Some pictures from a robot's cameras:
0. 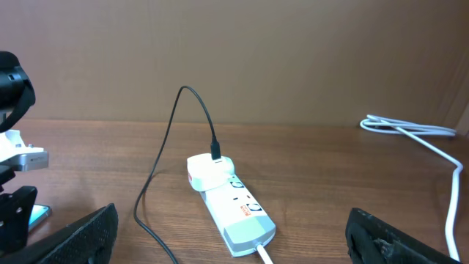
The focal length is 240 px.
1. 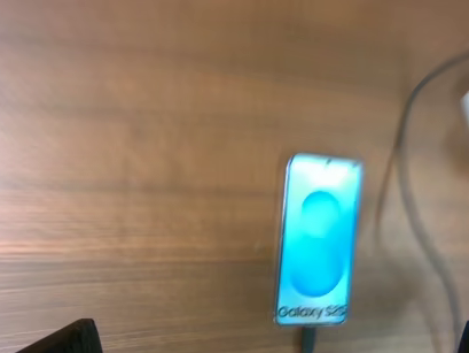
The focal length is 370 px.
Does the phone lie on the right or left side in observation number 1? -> right
